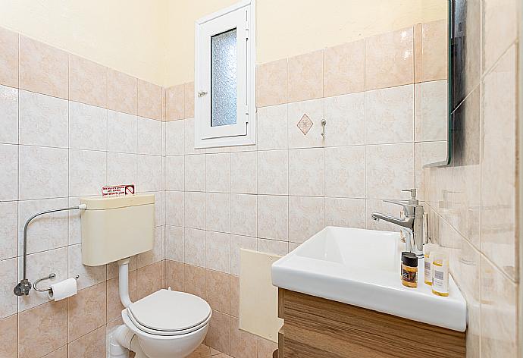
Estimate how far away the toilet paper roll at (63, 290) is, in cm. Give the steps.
Opposite edges: (50, 294), (77, 285)
Real size ≈ 14.0 cm
Size in pixels = √((77 − 50)² + (294 − 285)²) = 28 px
Focal length ≈ 280 px
Distance from the camera = focal length × real size ÷ size in pixels = 280 × 14.0 ÷ 28 = 140.0 cm
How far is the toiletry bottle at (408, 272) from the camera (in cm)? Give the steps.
Opposite edges: (409, 252), (409, 287)
Real size ≈ 7.8 cm
Size in pixels = 287 − 252 = 35 px
Distance from the camera = focal length × real size ÷ size in pixels = 280 × 7.8 ÷ 35 = 62.4 cm
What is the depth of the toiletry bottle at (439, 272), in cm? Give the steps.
Opposite edges: (439, 249), (439, 295)
Real size ≈ 9.6 cm
Size in pixels = 295 − 249 = 46 px
Distance from the camera = focal length × real size ÷ size in pixels = 280 × 9.6 ÷ 46 = 58.4 cm
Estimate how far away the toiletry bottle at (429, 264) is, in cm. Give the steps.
Opposite edges: (431, 243), (425, 283)
Real size ≈ 9.4 cm
Size in pixels = √((431 − 425)² + (283 − 243)²) = 40 px
Distance from the camera = focal length × real size ÷ size in pixels = 280 × 9.4 ÷ 40 = 65.8 cm
